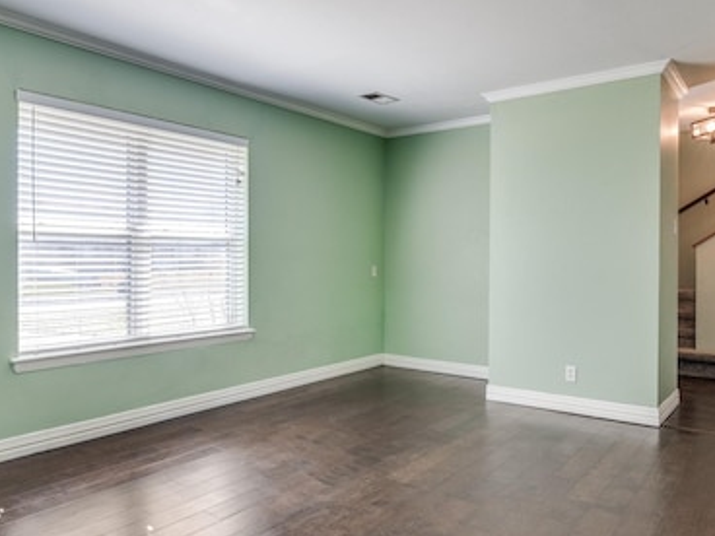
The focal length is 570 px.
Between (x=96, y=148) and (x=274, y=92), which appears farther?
(x=274, y=92)

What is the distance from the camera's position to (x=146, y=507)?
2724 millimetres

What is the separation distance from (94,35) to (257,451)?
2897 mm

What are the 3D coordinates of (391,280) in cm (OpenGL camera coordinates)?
(36, -15, -667)

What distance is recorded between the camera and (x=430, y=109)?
577cm

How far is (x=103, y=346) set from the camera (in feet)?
12.3

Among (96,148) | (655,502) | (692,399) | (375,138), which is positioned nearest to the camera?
(655,502)

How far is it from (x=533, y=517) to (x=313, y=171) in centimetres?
374

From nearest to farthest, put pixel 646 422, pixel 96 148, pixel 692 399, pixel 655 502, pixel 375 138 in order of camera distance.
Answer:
pixel 655 502 < pixel 96 148 < pixel 646 422 < pixel 692 399 < pixel 375 138

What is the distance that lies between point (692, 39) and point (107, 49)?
3.84 metres

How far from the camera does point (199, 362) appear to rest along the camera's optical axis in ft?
14.7

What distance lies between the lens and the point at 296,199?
545 centimetres

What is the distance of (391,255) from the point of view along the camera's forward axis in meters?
6.67

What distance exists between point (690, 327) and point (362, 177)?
399cm

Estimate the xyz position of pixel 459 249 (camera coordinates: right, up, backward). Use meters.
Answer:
(1.04, 0.19, -6.23)

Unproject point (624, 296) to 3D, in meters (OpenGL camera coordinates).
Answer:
(1.99, -0.21, -4.63)

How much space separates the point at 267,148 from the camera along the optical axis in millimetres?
5125

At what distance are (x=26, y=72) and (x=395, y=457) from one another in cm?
332

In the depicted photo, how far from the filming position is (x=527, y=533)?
2698mm

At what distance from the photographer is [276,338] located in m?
5.25

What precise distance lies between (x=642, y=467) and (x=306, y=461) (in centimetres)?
201

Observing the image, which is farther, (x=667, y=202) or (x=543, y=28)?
(x=667, y=202)

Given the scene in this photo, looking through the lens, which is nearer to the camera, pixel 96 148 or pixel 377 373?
pixel 96 148
